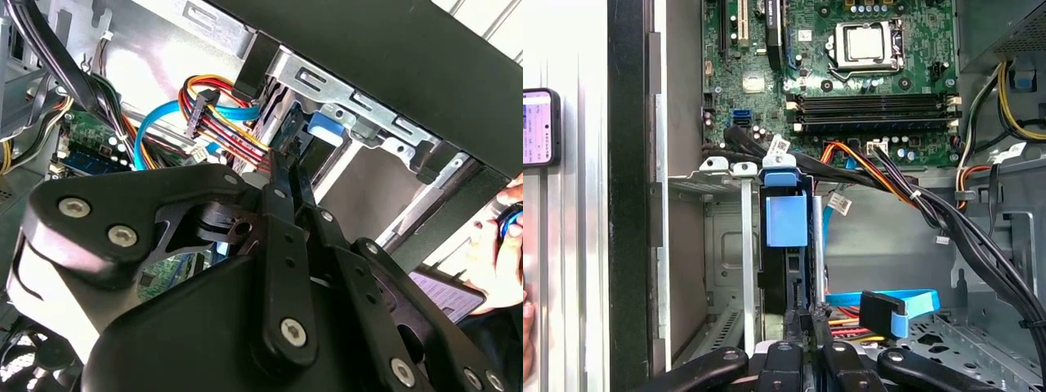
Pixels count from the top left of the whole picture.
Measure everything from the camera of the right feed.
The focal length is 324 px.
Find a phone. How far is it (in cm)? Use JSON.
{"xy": [539, 127], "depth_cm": 31.9}
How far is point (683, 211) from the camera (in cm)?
25.4
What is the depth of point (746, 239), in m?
0.170
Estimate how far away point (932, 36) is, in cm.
31.1
